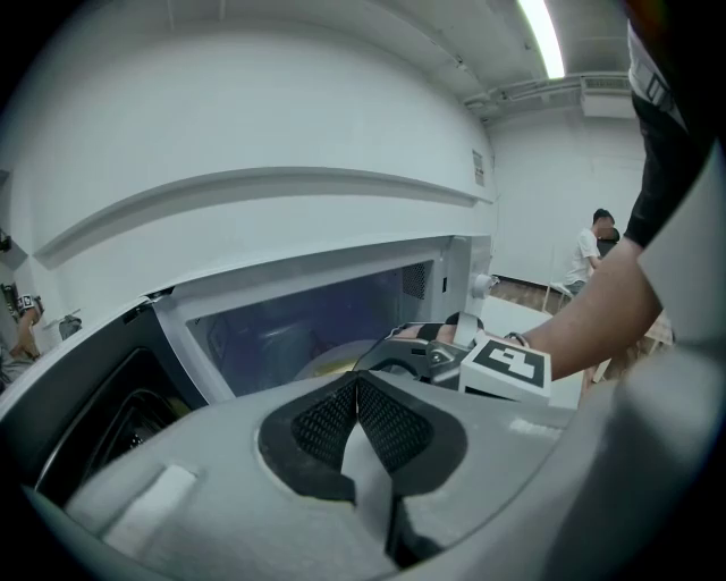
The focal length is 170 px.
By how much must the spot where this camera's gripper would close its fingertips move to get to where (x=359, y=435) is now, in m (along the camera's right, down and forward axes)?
(-0.007, 0.165, 0.100)

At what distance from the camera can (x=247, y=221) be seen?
983 mm

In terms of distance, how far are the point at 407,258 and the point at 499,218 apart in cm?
356.1

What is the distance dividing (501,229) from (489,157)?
1.325 m

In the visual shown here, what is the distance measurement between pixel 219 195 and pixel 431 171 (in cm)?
187.6

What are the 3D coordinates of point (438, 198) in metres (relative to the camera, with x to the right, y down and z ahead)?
(0.972, -1.102, 1.837)

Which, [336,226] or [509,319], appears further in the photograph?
[336,226]

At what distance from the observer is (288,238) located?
1.149m

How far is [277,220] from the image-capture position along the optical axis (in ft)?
3.538

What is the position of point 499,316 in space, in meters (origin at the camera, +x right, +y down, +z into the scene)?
(0.444, 0.087, 0.448)

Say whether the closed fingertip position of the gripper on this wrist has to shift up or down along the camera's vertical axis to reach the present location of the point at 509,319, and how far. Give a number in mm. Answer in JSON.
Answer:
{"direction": "down", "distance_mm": 41}

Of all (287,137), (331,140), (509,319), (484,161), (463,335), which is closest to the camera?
(463,335)

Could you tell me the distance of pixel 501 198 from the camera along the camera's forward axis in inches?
90.50

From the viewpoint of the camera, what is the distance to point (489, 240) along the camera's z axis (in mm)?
235

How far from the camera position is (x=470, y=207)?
88.33 inches

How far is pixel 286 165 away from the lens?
88.3 cm

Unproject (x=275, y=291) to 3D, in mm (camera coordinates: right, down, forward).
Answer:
(-70, 2, 136)

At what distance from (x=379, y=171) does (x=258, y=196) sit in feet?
3.031

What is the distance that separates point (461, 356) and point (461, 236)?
169 mm

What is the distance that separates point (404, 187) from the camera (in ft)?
5.078

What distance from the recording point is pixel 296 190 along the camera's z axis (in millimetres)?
1086

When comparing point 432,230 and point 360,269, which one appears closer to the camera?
point 360,269

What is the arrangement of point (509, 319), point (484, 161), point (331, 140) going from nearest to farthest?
point (509, 319) → point (331, 140) → point (484, 161)

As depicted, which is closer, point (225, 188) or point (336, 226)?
point (225, 188)

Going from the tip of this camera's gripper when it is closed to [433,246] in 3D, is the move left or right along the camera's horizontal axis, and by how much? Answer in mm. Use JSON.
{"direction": "right", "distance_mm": 91}

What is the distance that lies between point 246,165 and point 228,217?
1.148ft

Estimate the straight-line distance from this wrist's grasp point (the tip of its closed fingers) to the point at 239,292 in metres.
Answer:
0.115
